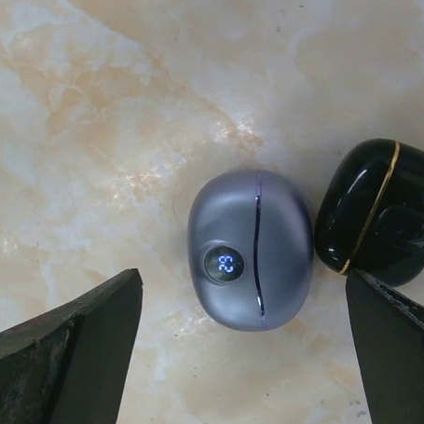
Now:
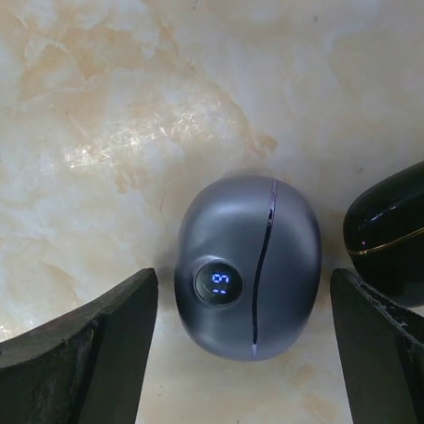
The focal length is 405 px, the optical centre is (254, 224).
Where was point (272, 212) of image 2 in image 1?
[259, 197]
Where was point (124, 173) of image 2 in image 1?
[139, 184]
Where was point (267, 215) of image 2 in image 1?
[256, 201]
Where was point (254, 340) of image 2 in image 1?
[262, 311]
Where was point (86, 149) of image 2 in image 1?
[106, 168]
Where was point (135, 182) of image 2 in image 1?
[149, 190]
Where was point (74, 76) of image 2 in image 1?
[89, 110]
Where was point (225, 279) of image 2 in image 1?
[229, 259]
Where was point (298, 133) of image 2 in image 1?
[279, 128]
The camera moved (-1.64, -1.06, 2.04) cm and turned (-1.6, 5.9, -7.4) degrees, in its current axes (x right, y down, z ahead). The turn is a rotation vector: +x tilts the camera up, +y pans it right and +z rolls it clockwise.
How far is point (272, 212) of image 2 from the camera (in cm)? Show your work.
Match in image 1: (259, 197)
Lens distortion: small
With the camera's turn undone = (259, 197) rotated by (1.6, -5.9, 7.4) degrees = (221, 184)
Shift in x = 221 - 272 = -51 px
Pixels from centre = 221 - 254 = -33 px
Depth = (focal length * move right - pixels from centre * move ahead) / shift = (405 * (-1.64) - (-33) * 2.04) / (-51) = (-664.2 - (-67.32)) / (-51) = -596.88 / (-51) = 11.7 cm
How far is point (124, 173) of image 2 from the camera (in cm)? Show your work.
Match in image 1: (139, 184)
Lens distortion: small
With the camera's turn undone = (139, 184) rotated by (1.6, -5.9, 7.4) degrees = (99, 153)
Shift in x = 99 - 124 = -25 px
Pixels from centre = 99 - 254 = -155 px
Depth = (focal length * move right - pixels from centre * move ahead) / shift = (405 * (-1.64) - (-155) * 2.04) / (-25) = (-664.2 - (-316.2)) / (-25) = -348 / (-25) = 13.9 cm
